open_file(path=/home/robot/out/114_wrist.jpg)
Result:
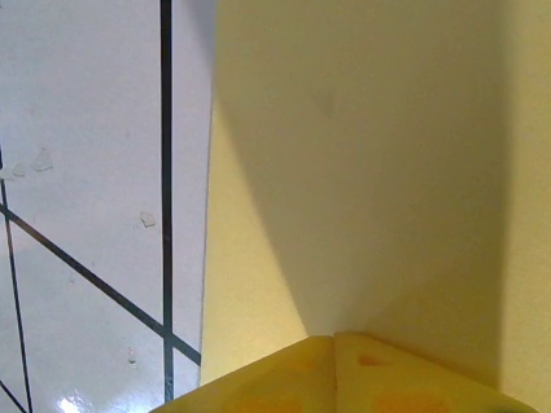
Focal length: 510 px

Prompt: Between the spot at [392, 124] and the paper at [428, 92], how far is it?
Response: roughly 0.008 m

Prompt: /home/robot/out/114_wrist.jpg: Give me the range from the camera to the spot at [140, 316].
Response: roughly 0.145 m

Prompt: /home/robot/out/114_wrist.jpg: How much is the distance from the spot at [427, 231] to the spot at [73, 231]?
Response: roughly 0.121 m

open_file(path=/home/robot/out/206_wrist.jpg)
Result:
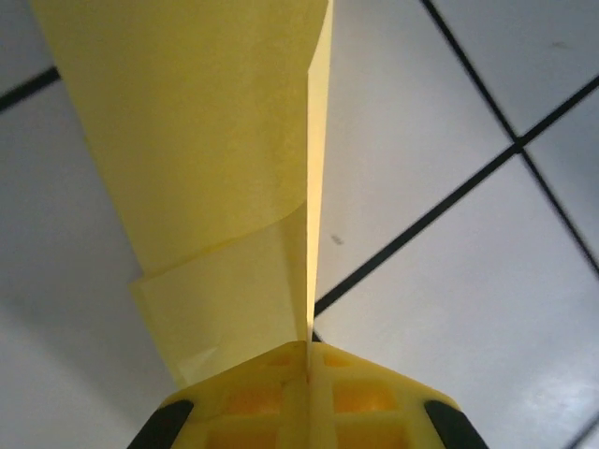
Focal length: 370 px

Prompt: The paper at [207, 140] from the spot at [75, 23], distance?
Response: roughly 0.049 m

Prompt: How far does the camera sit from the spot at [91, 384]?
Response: roughly 0.104 m

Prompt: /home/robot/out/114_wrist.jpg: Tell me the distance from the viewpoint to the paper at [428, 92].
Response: roughly 0.070 m

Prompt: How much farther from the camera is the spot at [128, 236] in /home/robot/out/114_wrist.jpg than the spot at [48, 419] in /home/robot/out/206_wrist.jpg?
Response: 0.038 m

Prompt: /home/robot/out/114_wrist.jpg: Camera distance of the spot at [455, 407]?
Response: roughly 0.065 m

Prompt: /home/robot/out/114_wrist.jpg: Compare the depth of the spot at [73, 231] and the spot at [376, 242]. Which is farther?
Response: the spot at [73, 231]

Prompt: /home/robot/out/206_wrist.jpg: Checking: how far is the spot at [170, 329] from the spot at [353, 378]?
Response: roughly 0.060 m

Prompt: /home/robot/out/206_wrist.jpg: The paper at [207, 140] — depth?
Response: roughly 0.110 m

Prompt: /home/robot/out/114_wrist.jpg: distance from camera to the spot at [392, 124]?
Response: roughly 0.075 m

